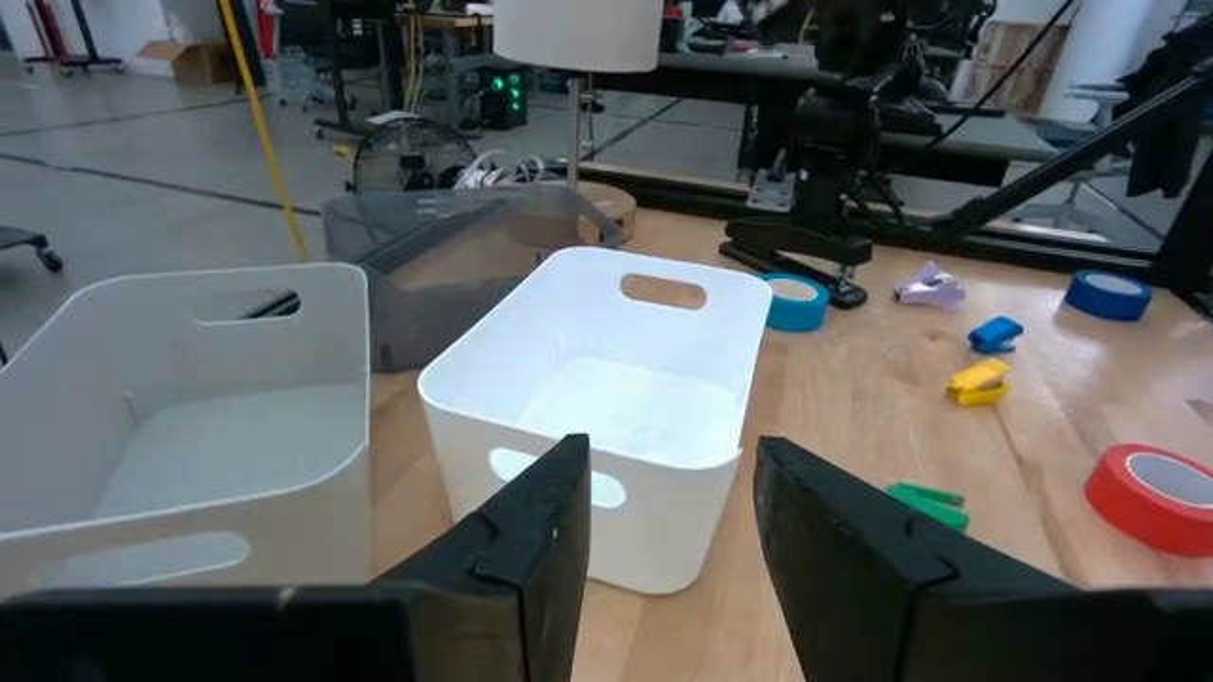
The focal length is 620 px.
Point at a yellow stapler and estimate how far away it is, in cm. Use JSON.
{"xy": [978, 387], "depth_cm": 40.9}
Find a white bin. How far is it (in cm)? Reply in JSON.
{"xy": [609, 366], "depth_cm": 42.4}
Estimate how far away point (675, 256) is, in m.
0.619
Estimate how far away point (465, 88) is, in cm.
381.4
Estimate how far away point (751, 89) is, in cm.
101.4
